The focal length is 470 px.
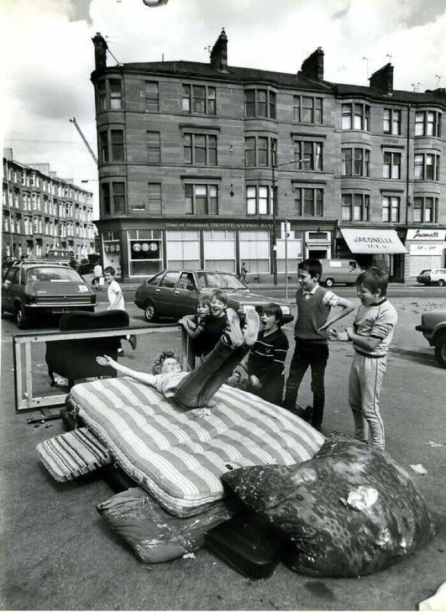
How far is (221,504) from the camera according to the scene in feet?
9.26

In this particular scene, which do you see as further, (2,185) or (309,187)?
(309,187)

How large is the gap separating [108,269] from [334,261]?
23.4 metres

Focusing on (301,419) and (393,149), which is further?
(393,149)

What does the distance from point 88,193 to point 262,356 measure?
29.0m

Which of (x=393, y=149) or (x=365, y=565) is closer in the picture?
(x=365, y=565)

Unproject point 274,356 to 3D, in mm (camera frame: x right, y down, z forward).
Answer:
(525, 512, 4754)

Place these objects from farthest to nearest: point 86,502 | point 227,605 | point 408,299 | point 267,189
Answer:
point 267,189
point 408,299
point 86,502
point 227,605

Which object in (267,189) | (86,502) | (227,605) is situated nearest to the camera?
(227,605)

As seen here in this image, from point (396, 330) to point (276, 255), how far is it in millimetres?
20640

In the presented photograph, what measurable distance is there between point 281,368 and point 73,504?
2.38 meters

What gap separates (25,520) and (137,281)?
94.7 feet

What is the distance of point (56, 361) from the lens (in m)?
5.81

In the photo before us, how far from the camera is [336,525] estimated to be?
248 cm

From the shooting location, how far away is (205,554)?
2.69 m

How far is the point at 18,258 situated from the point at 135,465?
17749 mm

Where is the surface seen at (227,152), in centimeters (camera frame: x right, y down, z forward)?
(33, -1075, 3272)

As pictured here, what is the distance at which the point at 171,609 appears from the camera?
2.27 meters

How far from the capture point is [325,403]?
5.88 m

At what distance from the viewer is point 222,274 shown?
43.0 feet

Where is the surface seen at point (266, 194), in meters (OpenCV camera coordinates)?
(3.12, -8.00, 33.34)

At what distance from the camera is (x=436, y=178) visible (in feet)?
123

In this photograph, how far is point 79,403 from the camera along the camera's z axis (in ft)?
13.7
